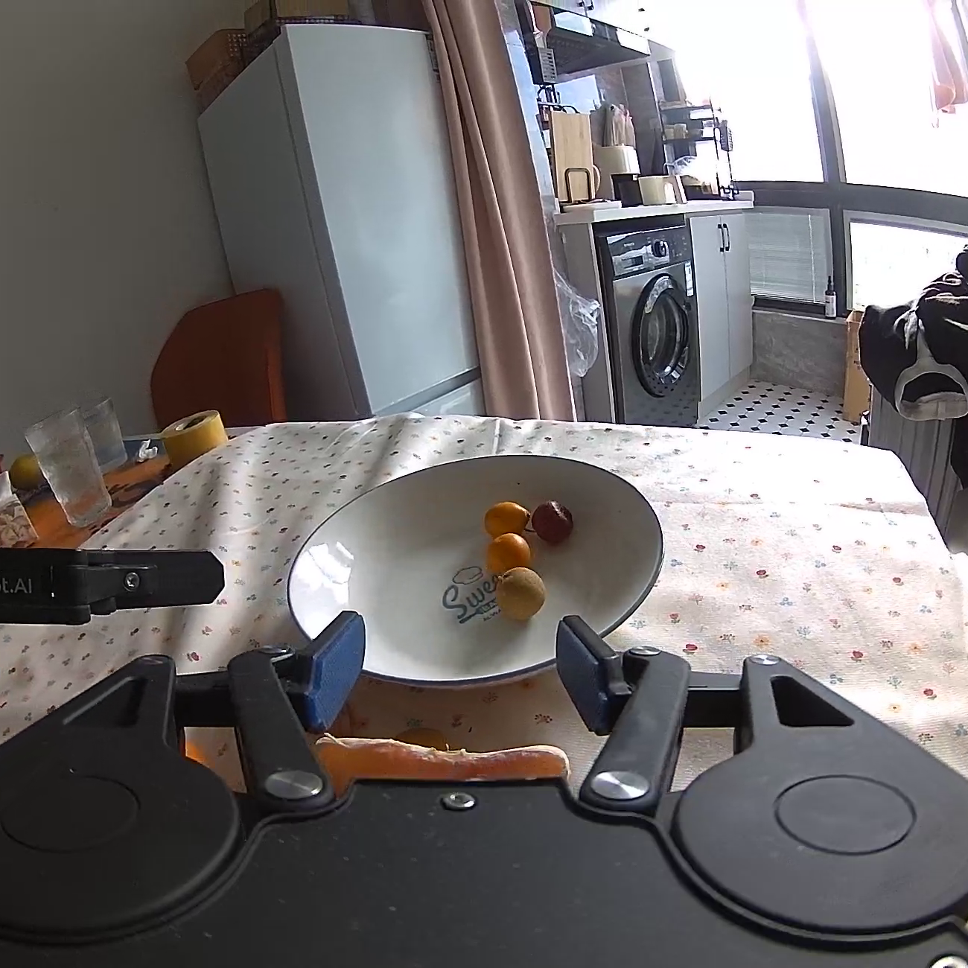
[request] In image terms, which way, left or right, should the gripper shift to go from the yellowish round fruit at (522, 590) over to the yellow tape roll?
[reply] left
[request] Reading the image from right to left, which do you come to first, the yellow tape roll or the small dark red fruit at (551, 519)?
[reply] the small dark red fruit
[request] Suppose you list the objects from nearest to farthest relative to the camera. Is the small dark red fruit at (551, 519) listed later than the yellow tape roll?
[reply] no
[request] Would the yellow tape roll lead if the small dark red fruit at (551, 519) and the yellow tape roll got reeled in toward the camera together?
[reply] no
